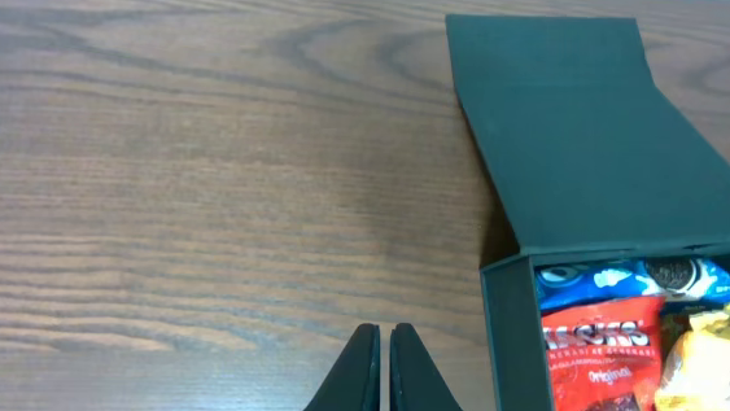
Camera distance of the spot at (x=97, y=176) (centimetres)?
Looks like 33.1cm.
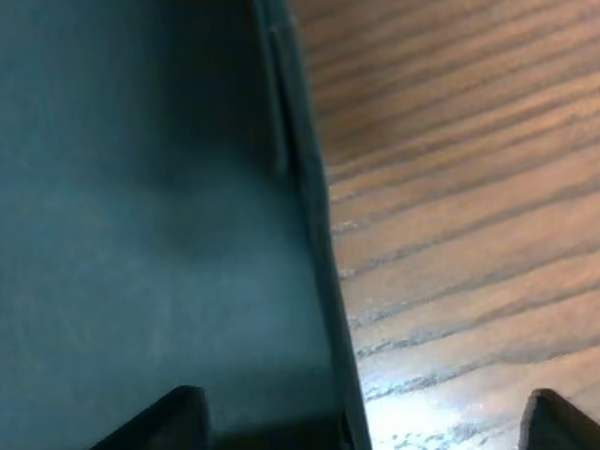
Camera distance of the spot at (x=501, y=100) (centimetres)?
Looks like 14.9cm.
